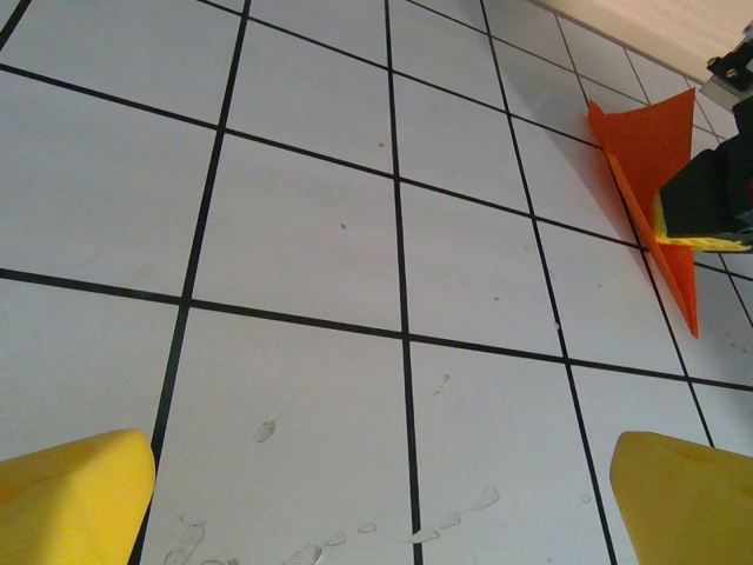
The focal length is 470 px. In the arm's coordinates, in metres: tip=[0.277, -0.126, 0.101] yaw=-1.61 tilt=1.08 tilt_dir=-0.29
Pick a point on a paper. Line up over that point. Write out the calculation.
Paper: pixel (641, 134)
Going straight down, the gripper lands at: (272, 506)
Offset right in the image ≈ 0.259 m
Offset up in the image ≈ 0.280 m
Image right, in the arm's axes = (cos(yaw), sin(yaw)) = (cos(-1.61), sin(-1.61)) = (-0.039, -0.999)
Image up, in the arm's axes = (-sin(yaw), cos(yaw)) = (0.999, -0.039)
Move = offset right * image right + offset up * image up = 0.259 * (-0.039, -0.999) + 0.280 * (0.999, -0.039) = (0.270, -0.270) m
Goal = tip + move = (0.277, -0.126) + (0.270, -0.270) = (0.547, -0.396) m
Distance to move = sqrt(0.270^2 + (-0.270)^2) = 0.382 m
Lined up to begin with (within 0.02 m)? 0.382 >= 0.02, so no
